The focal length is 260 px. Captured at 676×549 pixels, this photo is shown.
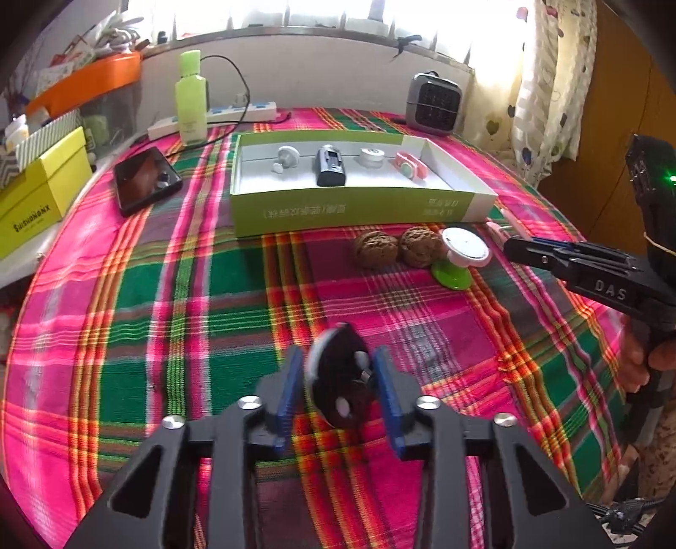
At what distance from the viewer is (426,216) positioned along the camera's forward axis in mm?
212

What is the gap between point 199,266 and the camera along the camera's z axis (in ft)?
0.525

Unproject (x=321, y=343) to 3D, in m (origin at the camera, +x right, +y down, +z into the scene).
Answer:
(-0.006, 0.022, 0.101)

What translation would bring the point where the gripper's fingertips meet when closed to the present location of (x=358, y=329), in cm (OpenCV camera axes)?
(1.2, -1.1, 1.3)

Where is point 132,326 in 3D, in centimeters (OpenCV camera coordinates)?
(-12.8, 2.4, 12.5)

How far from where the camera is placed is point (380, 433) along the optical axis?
0.352ft

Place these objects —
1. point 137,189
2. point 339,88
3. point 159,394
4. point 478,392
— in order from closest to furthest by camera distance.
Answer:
point 159,394, point 478,392, point 137,189, point 339,88

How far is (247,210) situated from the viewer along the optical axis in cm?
16.3

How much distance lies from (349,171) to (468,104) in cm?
71.5

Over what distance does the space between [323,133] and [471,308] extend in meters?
0.244

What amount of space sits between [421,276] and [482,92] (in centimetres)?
80.4

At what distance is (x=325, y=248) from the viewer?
18.2 cm

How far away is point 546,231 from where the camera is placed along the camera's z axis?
0.263 meters

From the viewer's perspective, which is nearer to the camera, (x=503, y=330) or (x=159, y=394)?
(x=159, y=394)

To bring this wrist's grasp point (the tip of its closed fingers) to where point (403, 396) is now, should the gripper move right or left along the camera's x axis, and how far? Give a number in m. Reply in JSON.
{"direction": "right", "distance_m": 0.023}

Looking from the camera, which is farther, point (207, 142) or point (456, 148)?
point (456, 148)

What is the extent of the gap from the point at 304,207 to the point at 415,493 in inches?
7.19

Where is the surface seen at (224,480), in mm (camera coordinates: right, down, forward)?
(-26, 45, 44)

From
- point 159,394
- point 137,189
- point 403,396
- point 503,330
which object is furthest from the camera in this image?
point 137,189

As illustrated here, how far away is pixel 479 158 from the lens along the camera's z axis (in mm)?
409

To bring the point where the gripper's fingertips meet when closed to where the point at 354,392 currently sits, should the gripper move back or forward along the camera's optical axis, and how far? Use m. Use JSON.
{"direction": "back", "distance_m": 0.025}

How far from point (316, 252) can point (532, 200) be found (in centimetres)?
38.7

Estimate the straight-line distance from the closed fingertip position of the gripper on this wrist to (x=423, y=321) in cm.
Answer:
5.9

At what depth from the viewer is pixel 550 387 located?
12.4cm

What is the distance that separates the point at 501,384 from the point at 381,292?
0.318 ft

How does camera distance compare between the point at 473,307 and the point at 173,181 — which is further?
the point at 173,181

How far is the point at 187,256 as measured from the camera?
0.165 meters
